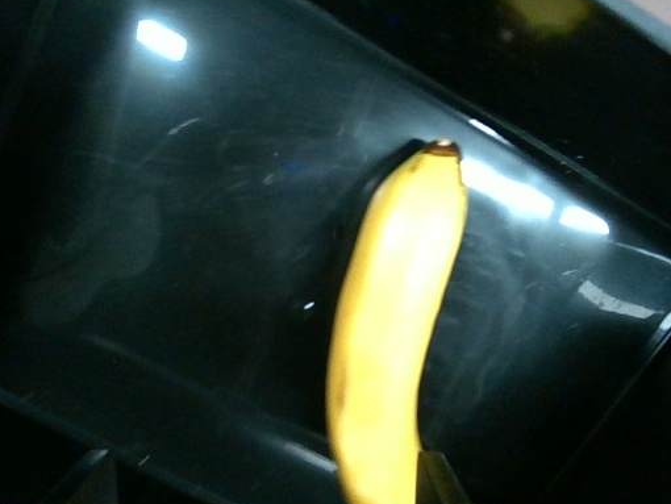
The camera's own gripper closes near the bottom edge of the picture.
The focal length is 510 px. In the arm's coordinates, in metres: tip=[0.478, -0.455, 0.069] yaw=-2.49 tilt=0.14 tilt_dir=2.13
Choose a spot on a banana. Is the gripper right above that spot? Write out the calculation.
Banana: pixel (392, 336)
Spot straight below the gripper: (277, 385)
Gap right in the image ≈ 0.046 m
Gap up in the image ≈ 0.038 m
Image right, in the arm's axes = (cos(yaw), sin(yaw)) = (cos(-2.49), sin(-2.49)) = (-0.795, -0.606)
Image up, in the arm's axes = (-sin(yaw), cos(yaw)) = (0.606, -0.795)
Move = gap right × image right + gap up × image up = 0.046 × (-0.795, -0.606) + 0.038 × (0.606, -0.795) = (-0.014, -0.058) m
New position = tip + move = (0.478, -0.455) + (-0.014, -0.058) = (0.464, -0.513) m
Distance to move = √((-0.014)² + (-0.058)²) = 0.060 m
Lined up (within 0.02 m)? 0.060 ≥ 0.02, so no
